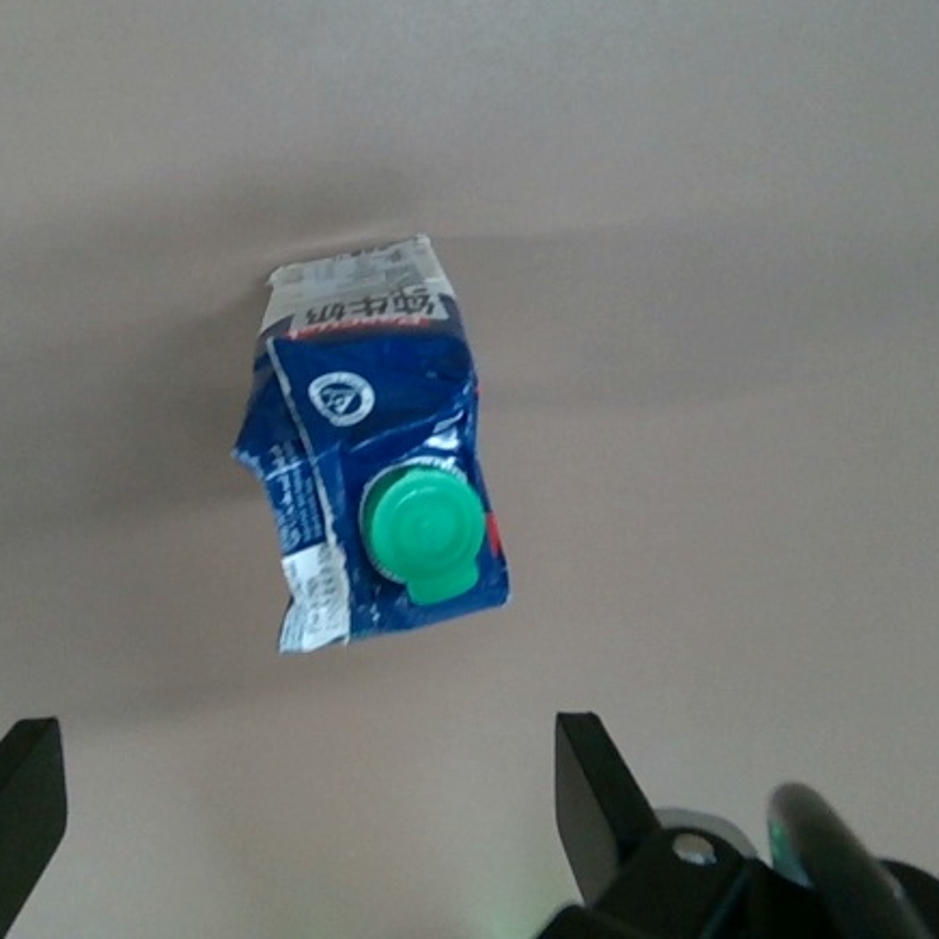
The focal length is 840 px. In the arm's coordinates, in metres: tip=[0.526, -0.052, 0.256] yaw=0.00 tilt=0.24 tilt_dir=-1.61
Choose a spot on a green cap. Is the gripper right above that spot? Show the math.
Green cap: pixel (418, 517)
Going straight down, the gripper lands at: (322, 577)
Offset right in the image ~ 0.025 m
Offset up in the image ~ 0.015 m
Image right, in the arm's axes = (cos(yaw), sin(yaw)) = (cos(0.00), sin(0.00)) = (1.000, 0.000)
Image up, in the arm's axes = (-sin(yaw), cos(yaw)) = (0.000, 1.000)
Move = offset right * image right + offset up * image up = 0.025 * (1.000, 0.000) + 0.015 * (0.000, 1.000) = (0.025, 0.015) m
New position = tip + move = (0.526, -0.052) + (0.025, 0.015) = (0.551, -0.037) m
Length of the move = sqrt(0.025**2 + 0.015**2) = 0.029 m
Lined up (within 0.02 m)? 0.029 >= 0.02, so no
